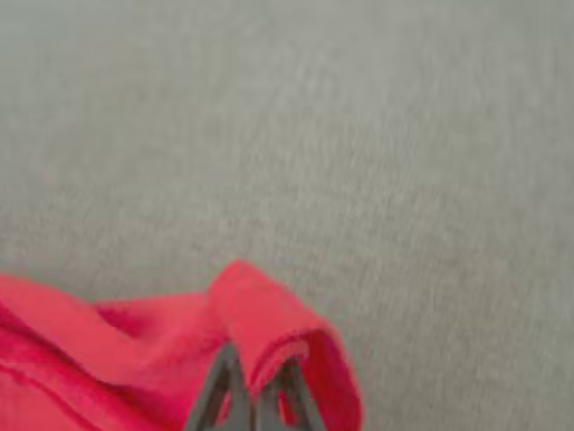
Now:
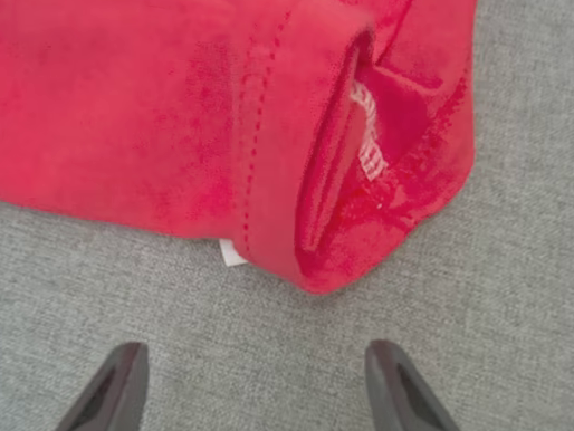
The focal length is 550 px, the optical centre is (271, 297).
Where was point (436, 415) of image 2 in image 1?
on the gripper
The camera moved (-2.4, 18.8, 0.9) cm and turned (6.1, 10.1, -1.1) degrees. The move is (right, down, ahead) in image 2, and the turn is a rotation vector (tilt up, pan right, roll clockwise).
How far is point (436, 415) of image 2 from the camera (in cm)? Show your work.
Same point in image 1: it moves with the camera, so can't triangulate
Depth by eye ≈ 9.0 cm
